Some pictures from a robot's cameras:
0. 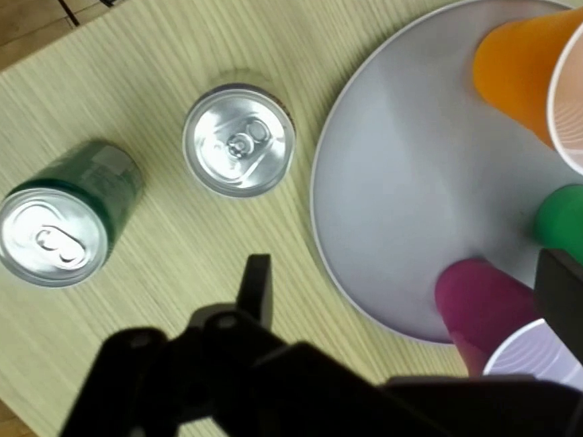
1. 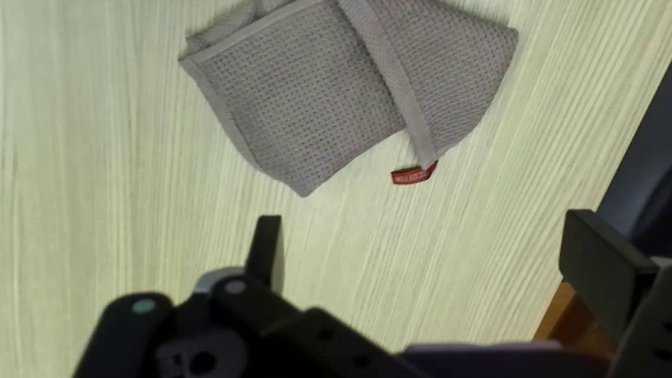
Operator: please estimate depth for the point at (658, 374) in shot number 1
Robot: About 8.4 cm
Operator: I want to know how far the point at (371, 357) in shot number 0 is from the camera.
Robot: About 41.6 cm
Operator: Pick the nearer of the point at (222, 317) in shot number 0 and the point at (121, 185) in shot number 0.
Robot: The point at (222, 317) in shot number 0
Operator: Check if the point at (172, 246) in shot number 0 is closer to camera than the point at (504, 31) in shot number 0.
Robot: Nope
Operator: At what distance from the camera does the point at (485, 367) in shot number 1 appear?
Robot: About 9.5 cm
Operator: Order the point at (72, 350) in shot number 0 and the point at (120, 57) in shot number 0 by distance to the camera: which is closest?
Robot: The point at (120, 57) in shot number 0
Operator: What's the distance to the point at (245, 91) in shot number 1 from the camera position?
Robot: About 38.4 cm
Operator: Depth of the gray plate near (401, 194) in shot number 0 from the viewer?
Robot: About 36.7 cm
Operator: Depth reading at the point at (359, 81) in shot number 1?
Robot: About 37.7 cm
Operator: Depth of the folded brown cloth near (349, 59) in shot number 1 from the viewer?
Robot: About 37.0 cm
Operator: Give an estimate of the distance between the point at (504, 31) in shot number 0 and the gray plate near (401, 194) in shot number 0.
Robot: About 12.8 cm
